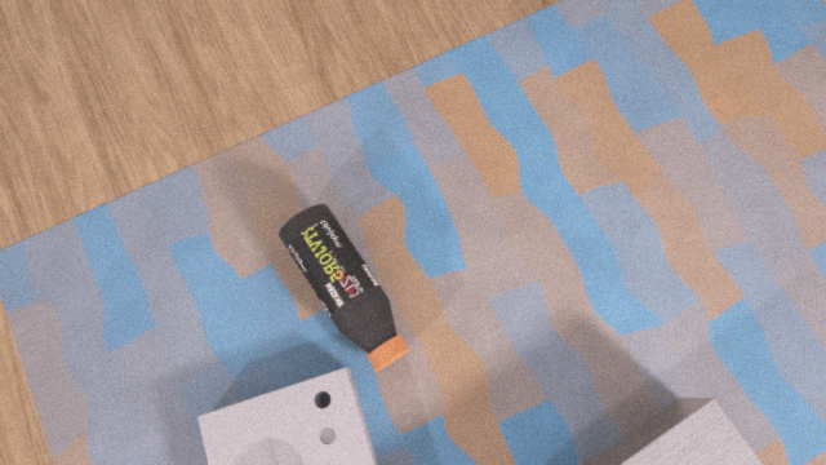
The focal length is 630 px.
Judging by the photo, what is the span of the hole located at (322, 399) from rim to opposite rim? about 0.5 inches
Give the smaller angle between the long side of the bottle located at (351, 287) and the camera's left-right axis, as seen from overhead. about 56 deg
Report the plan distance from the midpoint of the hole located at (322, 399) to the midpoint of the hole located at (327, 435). about 1.0 inches
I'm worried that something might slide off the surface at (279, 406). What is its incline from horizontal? about 0 deg
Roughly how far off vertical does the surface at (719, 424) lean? about 90 deg
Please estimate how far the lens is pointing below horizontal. about 75 deg
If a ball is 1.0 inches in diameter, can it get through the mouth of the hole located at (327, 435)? no
